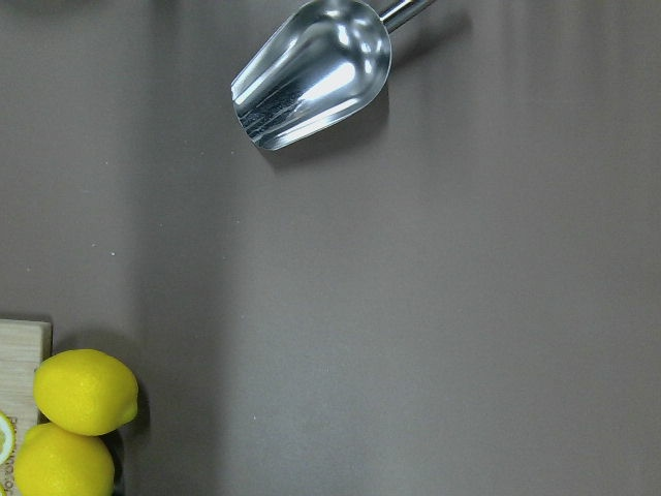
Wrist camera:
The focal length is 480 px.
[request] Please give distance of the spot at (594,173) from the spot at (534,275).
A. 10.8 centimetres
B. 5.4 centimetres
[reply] A
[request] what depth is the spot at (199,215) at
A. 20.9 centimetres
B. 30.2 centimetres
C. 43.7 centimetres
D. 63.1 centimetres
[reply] C
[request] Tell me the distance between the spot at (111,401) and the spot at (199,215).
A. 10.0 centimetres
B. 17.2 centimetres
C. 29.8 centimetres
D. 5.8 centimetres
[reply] B
